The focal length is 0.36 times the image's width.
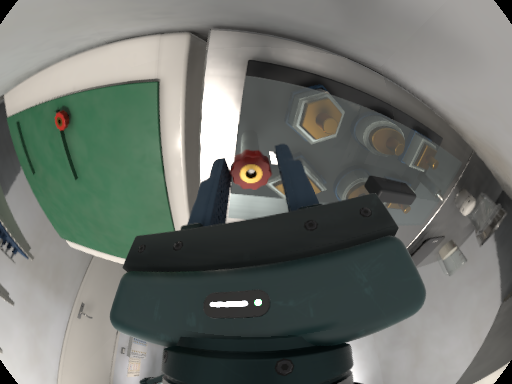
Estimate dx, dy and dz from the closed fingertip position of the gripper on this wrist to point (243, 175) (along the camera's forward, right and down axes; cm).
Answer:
(-1.0, -0.7, 1.3)

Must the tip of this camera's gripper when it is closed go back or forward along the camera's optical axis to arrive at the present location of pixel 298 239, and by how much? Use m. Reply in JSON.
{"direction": "back", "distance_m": 0.094}

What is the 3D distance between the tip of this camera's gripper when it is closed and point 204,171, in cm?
11.1

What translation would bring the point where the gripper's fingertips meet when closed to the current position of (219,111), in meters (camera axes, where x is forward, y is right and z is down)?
(0.041, -0.038, -0.065)

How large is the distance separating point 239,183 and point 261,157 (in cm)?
2.8

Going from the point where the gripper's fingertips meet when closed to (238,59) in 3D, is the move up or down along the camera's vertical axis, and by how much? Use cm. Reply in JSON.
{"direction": "up", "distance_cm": 11.2}

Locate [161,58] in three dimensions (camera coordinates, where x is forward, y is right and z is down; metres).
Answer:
(0.159, -0.113, -0.159)

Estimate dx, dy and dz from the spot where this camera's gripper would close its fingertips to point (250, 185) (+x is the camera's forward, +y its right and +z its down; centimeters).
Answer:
(-0.4, -0.1, 2.0)

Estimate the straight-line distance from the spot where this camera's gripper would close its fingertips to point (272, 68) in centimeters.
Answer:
9.9

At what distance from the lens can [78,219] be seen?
310 millimetres

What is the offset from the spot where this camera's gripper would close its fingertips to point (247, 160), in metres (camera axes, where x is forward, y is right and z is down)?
(-0.018, -0.003, 0.002)

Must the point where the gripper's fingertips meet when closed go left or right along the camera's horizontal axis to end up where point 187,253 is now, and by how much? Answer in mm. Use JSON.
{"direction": "left", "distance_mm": 22}

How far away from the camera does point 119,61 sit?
14.8cm

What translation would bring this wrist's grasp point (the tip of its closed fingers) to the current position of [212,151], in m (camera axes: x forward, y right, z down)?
(0.072, -0.051, -0.025)

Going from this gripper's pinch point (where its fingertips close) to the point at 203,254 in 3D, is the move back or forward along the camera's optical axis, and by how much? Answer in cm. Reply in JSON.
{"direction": "back", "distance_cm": 9.0}

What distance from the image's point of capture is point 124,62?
0.151m

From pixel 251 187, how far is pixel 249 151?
29mm

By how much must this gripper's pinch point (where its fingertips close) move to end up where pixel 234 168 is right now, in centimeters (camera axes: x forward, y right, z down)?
(-1.4, -1.3, 0.8)

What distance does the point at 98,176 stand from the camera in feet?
0.796

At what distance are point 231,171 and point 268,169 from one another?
28 millimetres
